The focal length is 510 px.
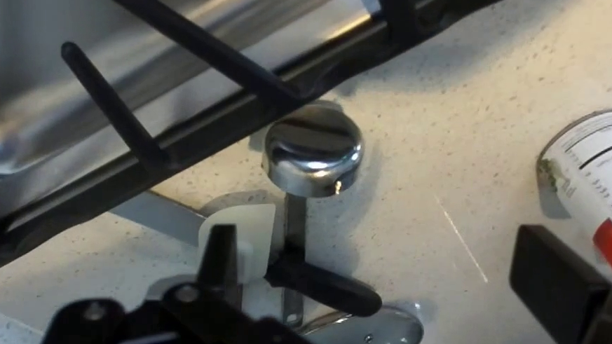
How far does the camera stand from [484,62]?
0.316 m

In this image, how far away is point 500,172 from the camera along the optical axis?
40.1cm

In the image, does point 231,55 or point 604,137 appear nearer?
point 231,55

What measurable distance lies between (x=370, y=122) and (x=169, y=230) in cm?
15.1

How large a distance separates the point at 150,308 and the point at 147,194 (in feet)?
0.694

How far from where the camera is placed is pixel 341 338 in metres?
0.506

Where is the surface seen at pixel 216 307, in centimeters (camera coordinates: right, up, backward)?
(-1.9, -2.9, -10.7)

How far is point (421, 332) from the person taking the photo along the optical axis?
0.549 meters

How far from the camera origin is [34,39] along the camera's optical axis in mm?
239

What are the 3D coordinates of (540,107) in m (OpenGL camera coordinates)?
(0.157, 0.043, -0.358)

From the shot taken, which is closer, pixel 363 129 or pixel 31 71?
pixel 31 71

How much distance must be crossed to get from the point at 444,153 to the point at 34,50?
0.264 meters

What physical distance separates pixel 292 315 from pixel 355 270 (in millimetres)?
74

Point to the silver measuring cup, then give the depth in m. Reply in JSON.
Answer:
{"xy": [313, 148], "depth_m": 0.272}

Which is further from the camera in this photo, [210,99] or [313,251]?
[313,251]

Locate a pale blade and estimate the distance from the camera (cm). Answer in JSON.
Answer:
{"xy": [250, 230], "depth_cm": 34.7}

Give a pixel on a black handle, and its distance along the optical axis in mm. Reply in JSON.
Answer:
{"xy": [323, 286], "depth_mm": 423}

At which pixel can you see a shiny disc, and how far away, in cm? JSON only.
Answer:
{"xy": [376, 335], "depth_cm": 52.5}

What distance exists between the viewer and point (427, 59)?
0.303 metres

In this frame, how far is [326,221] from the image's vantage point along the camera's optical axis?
0.388 m

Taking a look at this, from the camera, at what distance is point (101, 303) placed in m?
0.105
